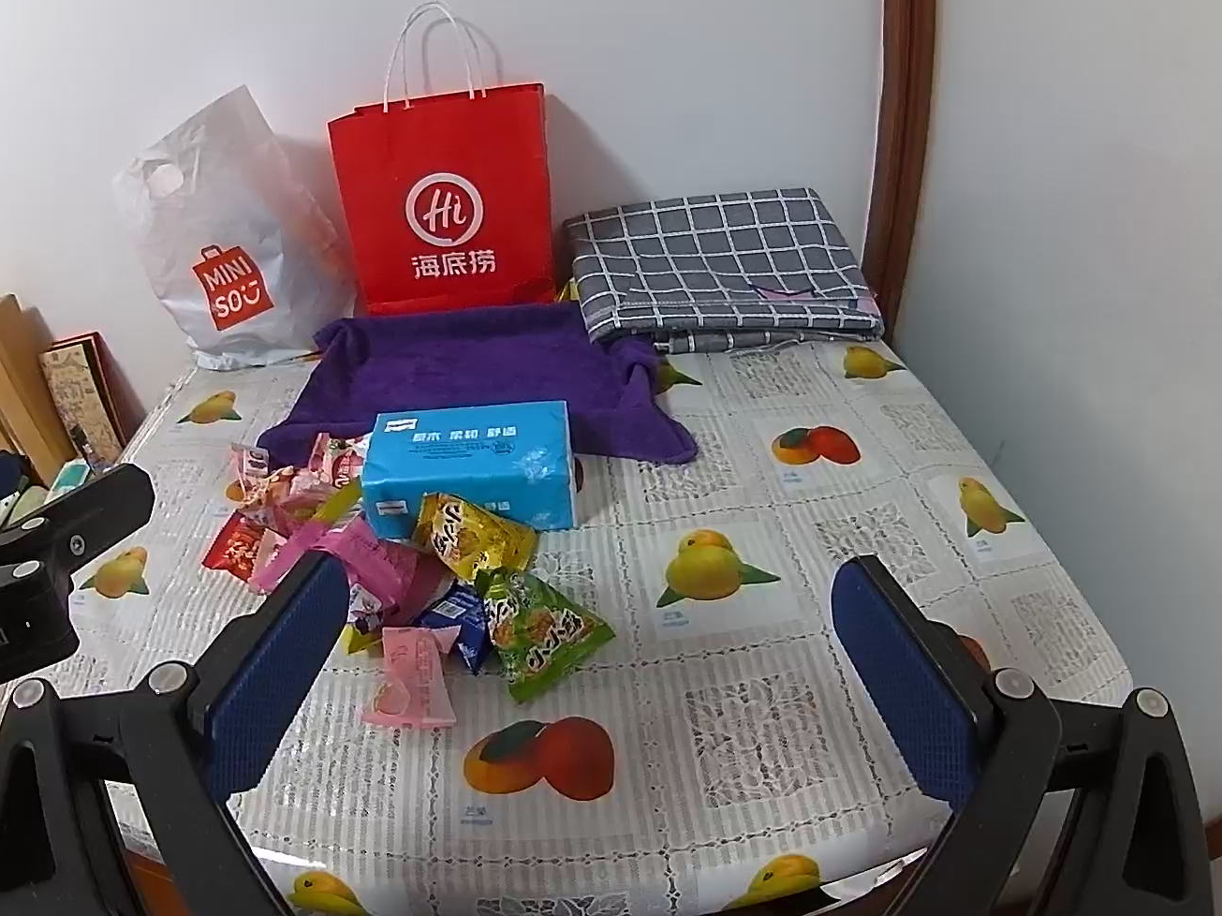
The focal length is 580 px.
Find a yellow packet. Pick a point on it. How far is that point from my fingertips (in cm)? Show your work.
Where the fingertips would meet: pixel (595, 550), depth: about 12.9 cm
Yellow packet: pixel (472, 539), depth: about 36.7 cm
Forward = object depth - fingertip depth = 36.7 - 12.9 = 23.8 cm
Right of the fingertips: about -7.9 cm
Down from the fingertips: about 6.1 cm
Straight-line distance = sqrt(forward^2 + right^2 + down^2) = sqrt(23.8^2 + (-7.9)^2 + 6.1^2) = 25.8 cm
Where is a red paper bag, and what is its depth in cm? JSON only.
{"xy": [440, 179], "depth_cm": 56.3}
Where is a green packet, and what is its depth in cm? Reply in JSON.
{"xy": [544, 636], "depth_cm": 30.2}
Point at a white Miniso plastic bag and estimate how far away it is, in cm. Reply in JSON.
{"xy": [242, 259], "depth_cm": 55.3}
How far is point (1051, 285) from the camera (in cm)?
45.7
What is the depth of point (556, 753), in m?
0.275
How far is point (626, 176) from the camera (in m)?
0.700
